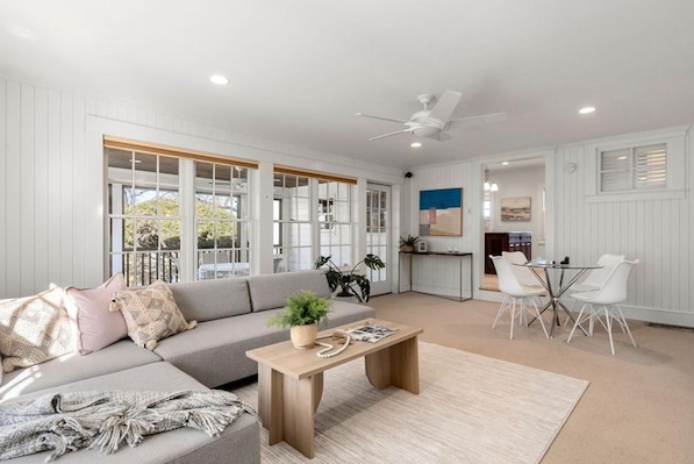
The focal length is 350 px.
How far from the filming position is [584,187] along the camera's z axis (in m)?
5.02

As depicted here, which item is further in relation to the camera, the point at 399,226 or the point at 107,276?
the point at 399,226

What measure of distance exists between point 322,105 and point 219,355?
249 cm

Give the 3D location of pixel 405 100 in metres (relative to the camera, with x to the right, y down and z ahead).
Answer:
(0.57, -1.28, 3.41)

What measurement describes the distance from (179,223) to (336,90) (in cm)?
239

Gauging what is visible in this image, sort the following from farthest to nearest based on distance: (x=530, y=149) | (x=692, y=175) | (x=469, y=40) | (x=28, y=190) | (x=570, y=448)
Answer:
(x=530, y=149) → (x=692, y=175) → (x=28, y=190) → (x=469, y=40) → (x=570, y=448)

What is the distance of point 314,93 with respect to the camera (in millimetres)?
3299

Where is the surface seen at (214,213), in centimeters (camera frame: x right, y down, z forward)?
(-164, -23, 443)

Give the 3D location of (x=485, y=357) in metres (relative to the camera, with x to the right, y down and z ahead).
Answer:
(1.32, 1.19, 3.31)

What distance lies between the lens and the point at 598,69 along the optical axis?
8.87 ft

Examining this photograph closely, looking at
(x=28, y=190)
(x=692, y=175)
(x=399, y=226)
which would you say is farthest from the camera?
(x=399, y=226)

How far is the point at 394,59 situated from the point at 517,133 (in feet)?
8.65

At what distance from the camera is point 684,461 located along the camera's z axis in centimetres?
181

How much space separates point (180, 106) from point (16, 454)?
326cm

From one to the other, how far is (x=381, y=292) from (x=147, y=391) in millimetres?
5248

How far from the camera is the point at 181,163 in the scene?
4.16 metres

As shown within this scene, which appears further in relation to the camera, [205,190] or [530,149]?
[530,149]

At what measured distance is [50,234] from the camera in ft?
10.5

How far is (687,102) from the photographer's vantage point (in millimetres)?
3421

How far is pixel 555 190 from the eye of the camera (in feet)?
17.2

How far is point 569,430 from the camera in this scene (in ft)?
6.88

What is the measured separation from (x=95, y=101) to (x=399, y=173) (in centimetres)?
490
